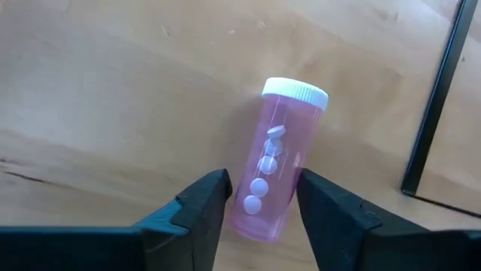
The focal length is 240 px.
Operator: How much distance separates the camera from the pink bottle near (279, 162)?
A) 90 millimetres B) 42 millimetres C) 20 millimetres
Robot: A)
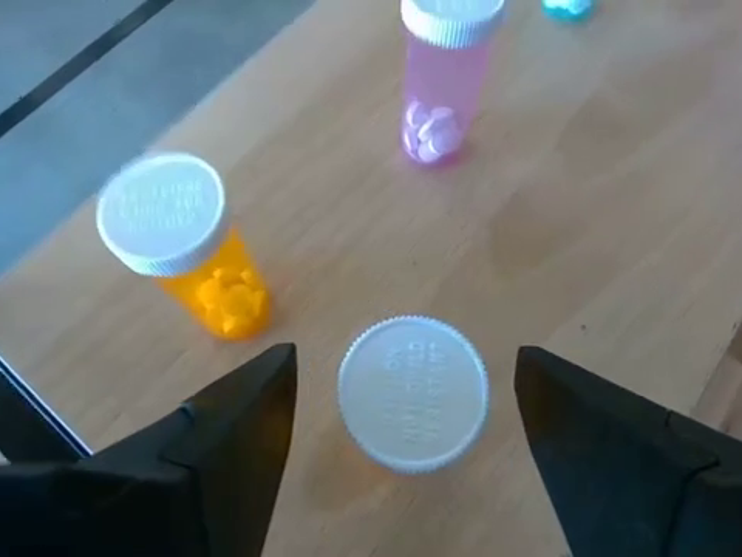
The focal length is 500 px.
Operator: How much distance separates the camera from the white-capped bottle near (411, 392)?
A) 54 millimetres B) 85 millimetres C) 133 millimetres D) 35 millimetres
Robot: B)
